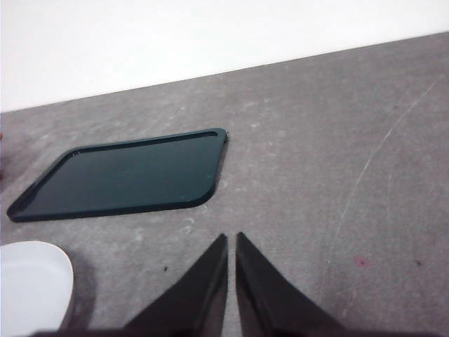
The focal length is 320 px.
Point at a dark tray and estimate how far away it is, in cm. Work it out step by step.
Location: (126, 175)
Edge pixels: (22, 193), (222, 165)
Apparent span = sqrt((222 - 22)^2 + (193 - 165)^2) = 202 px
True span: about 27.1 cm
Depth = focal length * true span / apparent span = 320 * 27.1 / 202 = 42.9 cm
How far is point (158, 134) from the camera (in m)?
0.507
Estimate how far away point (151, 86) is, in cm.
73.6
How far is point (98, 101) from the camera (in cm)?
72.7
